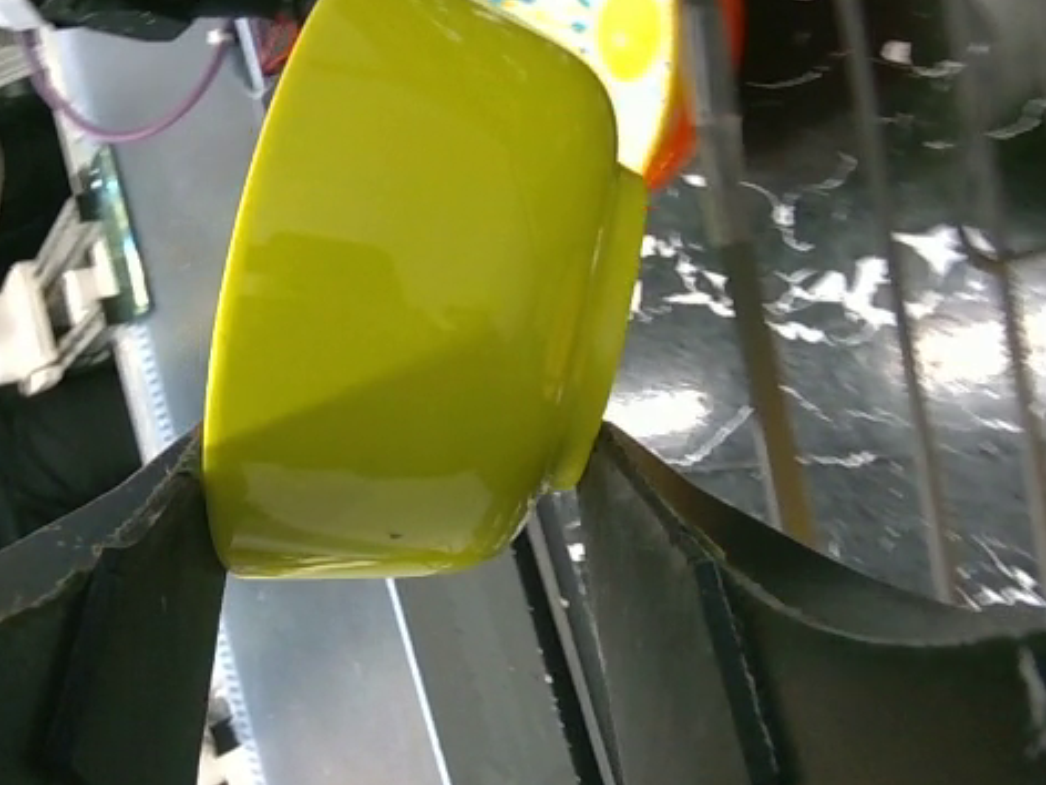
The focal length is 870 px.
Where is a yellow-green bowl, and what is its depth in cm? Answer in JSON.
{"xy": [435, 262], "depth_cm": 11.0}
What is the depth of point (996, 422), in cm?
23.7
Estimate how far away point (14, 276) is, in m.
1.07
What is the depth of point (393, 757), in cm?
56.6
